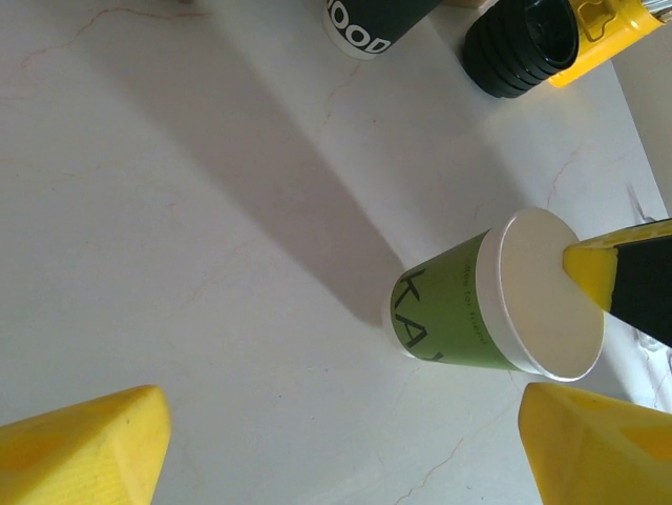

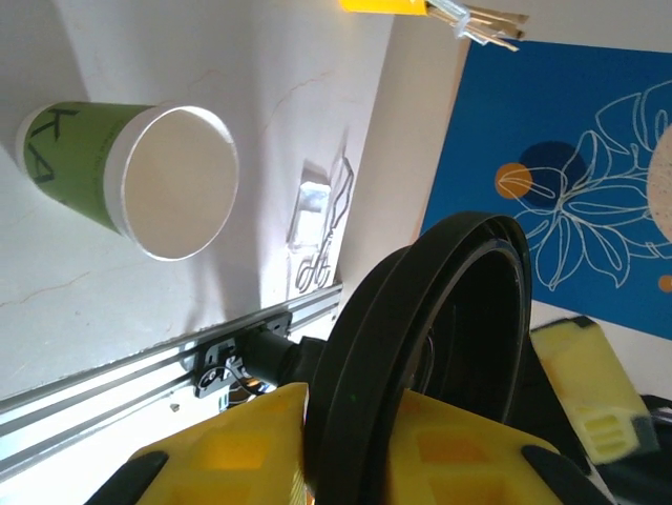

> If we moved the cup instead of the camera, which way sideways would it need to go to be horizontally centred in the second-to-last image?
left
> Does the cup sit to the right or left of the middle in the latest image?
left
